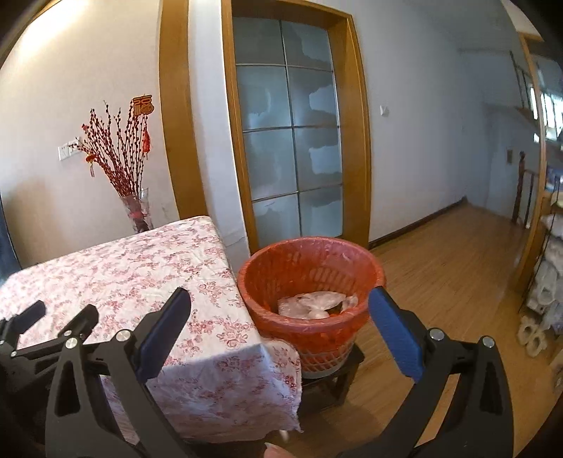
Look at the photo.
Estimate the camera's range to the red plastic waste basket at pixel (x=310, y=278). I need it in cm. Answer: 55.7 cm
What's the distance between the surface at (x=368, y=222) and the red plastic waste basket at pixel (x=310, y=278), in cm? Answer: 134.8 cm
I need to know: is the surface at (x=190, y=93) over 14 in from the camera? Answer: yes
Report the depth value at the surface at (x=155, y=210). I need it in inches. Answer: 40.5 in
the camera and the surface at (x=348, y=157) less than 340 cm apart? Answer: yes
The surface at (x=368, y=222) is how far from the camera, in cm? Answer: 171.4 cm
